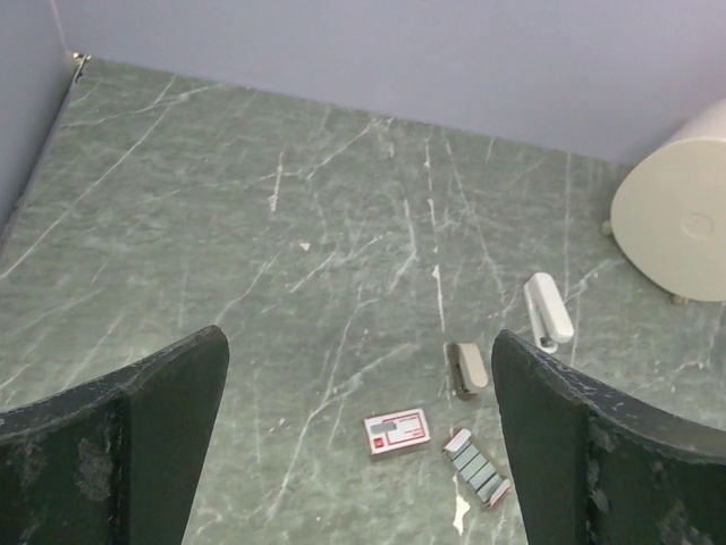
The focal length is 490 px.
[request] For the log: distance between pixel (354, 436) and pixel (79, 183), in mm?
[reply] 444 millimetres.
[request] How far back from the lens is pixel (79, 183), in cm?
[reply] 60.0 centimetres.
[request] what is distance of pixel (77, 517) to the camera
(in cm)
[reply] 7.6 centimetres.
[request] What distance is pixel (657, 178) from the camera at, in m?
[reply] 0.648 metres.
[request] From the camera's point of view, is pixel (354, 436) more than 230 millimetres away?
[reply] Yes.
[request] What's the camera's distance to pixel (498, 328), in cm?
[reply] 63.9 centimetres.
